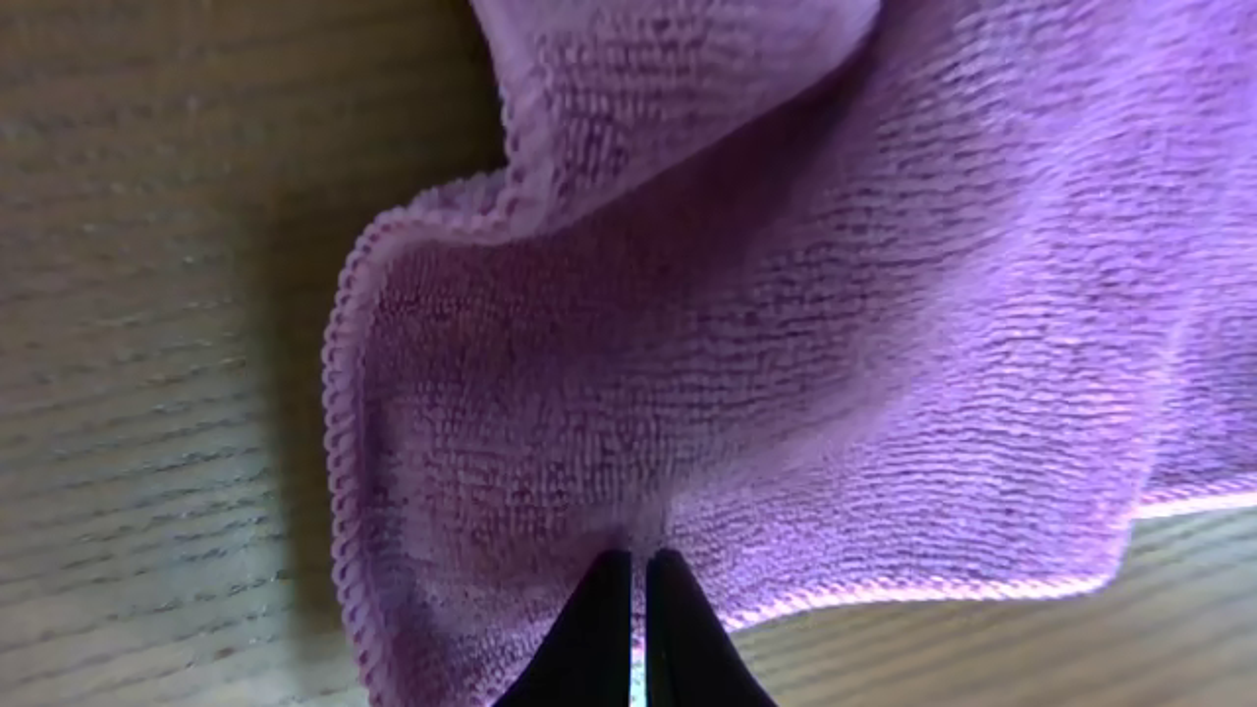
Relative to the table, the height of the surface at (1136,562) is zero centimetres.
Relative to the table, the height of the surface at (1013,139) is two centimetres.
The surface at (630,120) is two centimetres above the table.
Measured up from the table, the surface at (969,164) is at two centimetres.
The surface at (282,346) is zero centimetres above the table.
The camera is nine centimetres above the table.
